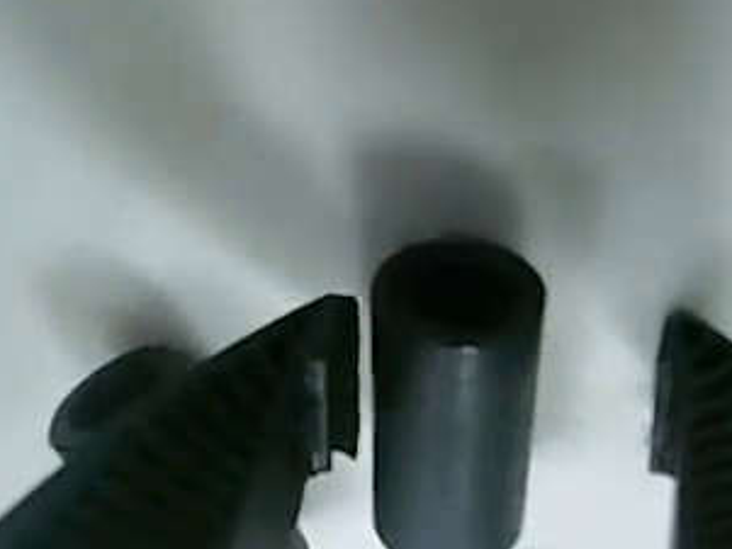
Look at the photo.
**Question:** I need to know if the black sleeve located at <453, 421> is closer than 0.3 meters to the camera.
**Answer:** Yes

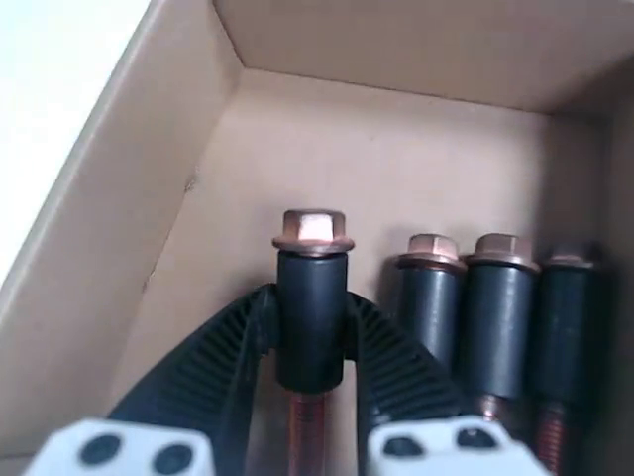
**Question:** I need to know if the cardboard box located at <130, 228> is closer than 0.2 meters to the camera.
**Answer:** Yes

